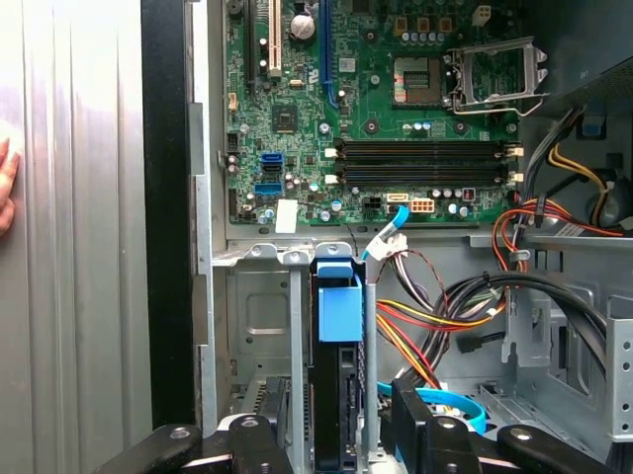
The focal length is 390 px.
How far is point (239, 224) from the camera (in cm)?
33.0
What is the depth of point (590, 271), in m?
0.247
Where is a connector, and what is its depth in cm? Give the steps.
Pixel: (420, 206)
Edge pixels: (409, 205), (434, 205)
Span in the image = 434 - 409 = 25 px
True span ~ 2.0 cm
Distance from the camera = focal length * true span / span in the image = 390 * 2.0 / 25 = 31.2 cm
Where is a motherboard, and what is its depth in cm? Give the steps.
Pixel: (368, 109)
Edge pixels: (226, 113), (516, 113)
Span in the image = 516 - 226 = 290 px
True span ~ 24.2 cm
Distance from the camera = focal length * true span / span in the image = 390 * 24.2 / 290 = 32.5 cm
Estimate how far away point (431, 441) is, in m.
0.095
